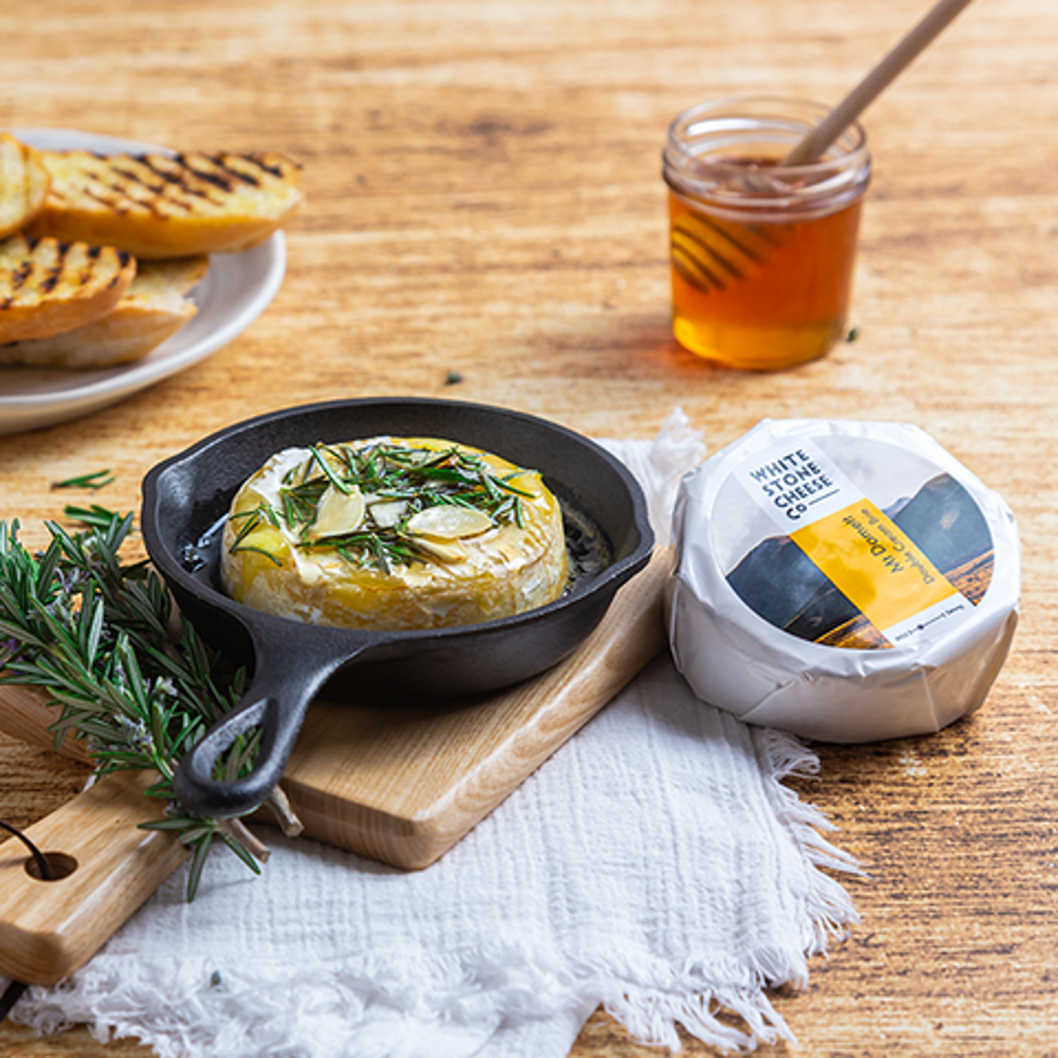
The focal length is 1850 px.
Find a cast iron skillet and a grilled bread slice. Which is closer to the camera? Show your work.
Cast iron skillet: pixel (371, 653), depth ≈ 51.9 cm
Grilled bread slice: pixel (168, 201), depth ≈ 77.0 cm
Compare the depths: 51.9 < 77.0
Closer to the camera: cast iron skillet
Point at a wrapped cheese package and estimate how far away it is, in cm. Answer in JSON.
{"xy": [840, 583], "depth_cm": 57.7}
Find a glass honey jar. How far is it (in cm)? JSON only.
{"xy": [761, 232], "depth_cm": 75.1}
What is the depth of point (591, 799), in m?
0.554
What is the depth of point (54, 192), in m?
0.756
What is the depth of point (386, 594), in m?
0.535
